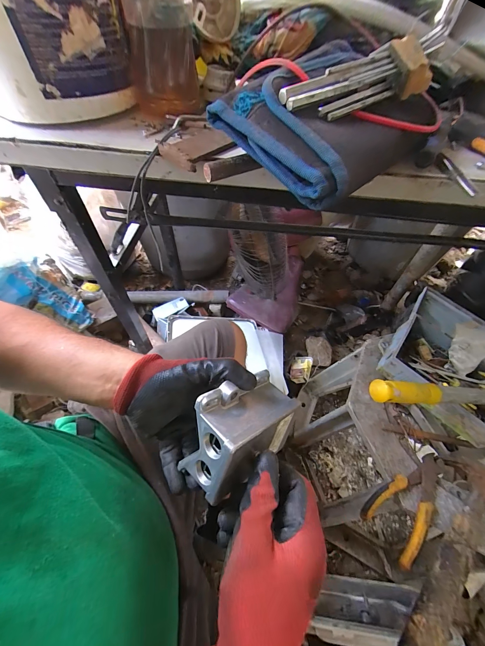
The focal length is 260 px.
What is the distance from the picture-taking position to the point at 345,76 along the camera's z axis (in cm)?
22.4

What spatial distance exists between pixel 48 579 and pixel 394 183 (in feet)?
1.482

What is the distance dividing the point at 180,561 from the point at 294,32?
64.6cm

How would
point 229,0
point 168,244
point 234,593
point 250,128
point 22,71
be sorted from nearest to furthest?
point 234,593 < point 250,128 < point 22,71 < point 229,0 < point 168,244

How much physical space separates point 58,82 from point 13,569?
1.392ft

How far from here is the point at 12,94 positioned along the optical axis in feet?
0.918

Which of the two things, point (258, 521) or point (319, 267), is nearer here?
point (258, 521)

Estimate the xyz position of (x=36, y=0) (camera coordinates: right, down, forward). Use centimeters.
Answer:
(-18.4, -28.8, 23.1)

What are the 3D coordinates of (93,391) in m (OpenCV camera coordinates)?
(-0.157, 0.072, 0.273)

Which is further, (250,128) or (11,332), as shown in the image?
(11,332)

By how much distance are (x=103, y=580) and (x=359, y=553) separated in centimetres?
67.3

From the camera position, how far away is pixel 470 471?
0.428 metres

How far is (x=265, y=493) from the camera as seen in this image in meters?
0.218

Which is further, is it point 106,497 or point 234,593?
point 106,497

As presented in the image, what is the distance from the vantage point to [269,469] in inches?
9.04

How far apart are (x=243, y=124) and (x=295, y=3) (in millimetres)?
249

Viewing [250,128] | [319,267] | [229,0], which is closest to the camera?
[250,128]

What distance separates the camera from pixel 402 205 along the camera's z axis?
310mm

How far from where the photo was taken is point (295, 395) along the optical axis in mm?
844

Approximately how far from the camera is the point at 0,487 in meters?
0.174

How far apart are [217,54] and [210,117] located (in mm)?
250

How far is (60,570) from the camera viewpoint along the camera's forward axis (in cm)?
17.8

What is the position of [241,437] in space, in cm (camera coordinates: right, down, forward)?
(-0.1, 10.0, 22.6)
